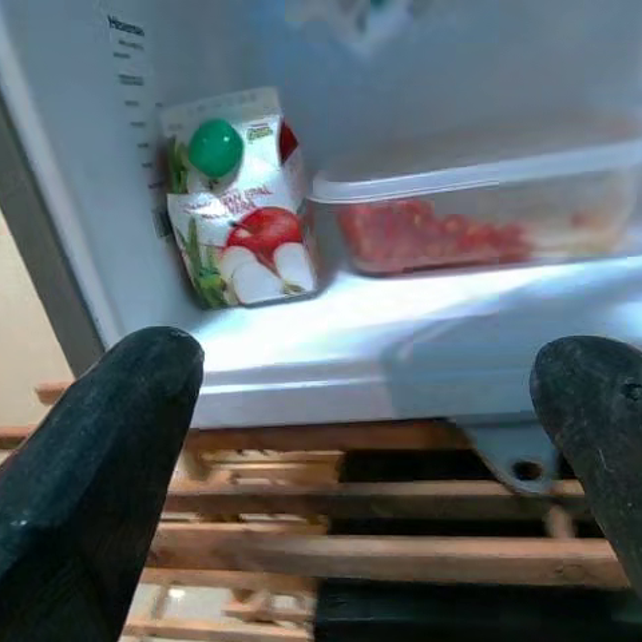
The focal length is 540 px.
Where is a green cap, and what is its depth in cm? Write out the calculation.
Pixel: (216, 147)
Edges: (197, 167), (234, 130)
Span in the image = sqrt((234 - 197)^2 + (167 - 130)^2) = 52 px
Actual span: about 2.6 cm
Distance = focal length * actual span / span in the image = 540 * 2.6 / 52 = 27.0 cm
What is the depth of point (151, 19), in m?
0.29
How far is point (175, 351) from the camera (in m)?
0.09
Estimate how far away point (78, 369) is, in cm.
24.7
